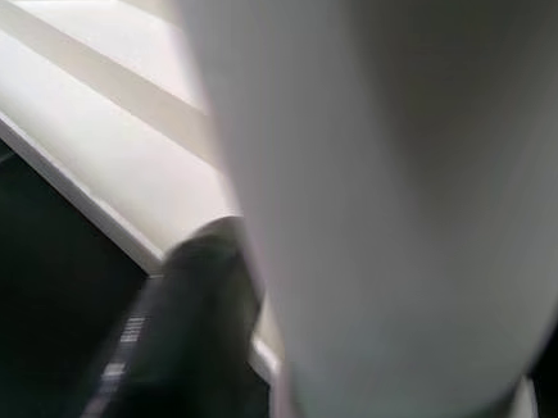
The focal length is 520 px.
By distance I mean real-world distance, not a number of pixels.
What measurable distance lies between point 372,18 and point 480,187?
0.079 ft

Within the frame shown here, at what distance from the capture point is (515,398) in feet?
0.21

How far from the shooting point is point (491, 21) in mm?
52

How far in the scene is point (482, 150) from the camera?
0.06 meters

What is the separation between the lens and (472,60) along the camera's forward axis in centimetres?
5.4

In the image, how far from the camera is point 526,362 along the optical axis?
0.06m

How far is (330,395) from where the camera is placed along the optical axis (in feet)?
0.22

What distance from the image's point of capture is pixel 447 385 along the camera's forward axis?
0.06 metres

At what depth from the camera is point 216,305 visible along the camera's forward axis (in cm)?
6.8

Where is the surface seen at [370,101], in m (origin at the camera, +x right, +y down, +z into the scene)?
(0.011, -0.013, 0.060)

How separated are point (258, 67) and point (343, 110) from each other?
12 mm

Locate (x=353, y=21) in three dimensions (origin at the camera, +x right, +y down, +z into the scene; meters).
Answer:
(0.008, -0.021, 0.056)

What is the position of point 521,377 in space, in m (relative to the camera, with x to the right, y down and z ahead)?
(0.029, 0.020, 0.062)

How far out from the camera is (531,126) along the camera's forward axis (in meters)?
0.06

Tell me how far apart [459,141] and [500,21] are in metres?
0.01
